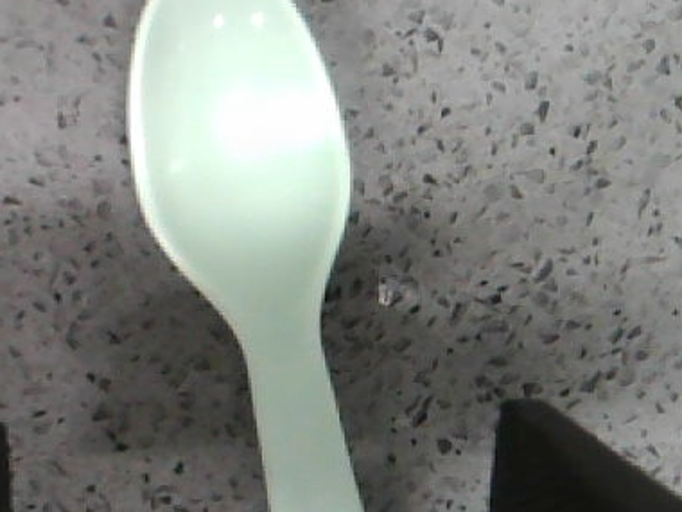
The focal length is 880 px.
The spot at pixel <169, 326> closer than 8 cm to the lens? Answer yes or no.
no
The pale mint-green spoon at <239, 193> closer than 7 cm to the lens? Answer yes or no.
no
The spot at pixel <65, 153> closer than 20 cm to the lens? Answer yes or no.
yes
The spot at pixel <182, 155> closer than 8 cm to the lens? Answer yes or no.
no
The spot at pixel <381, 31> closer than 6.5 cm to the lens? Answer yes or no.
no
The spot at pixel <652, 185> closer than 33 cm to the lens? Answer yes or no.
yes
